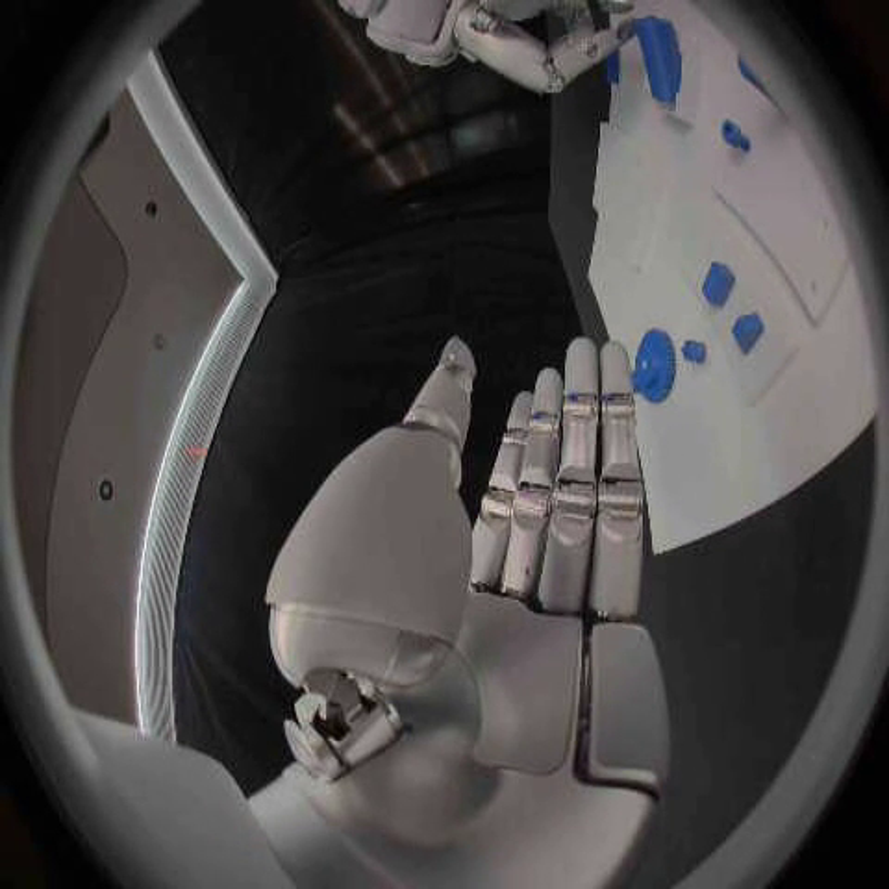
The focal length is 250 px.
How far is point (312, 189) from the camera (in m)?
1.074
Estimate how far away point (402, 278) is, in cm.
107.4
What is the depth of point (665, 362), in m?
0.173
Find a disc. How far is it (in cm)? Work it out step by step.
Pixel: (652, 363)
Edges: (654, 328), (654, 402)
Size in pixels = 402 − 328 = 74 px
Real size ≈ 5.9 cm
Depth = focal length × real size ÷ size in pixels = 250 × 5.9 ÷ 74 = 19.9 cm
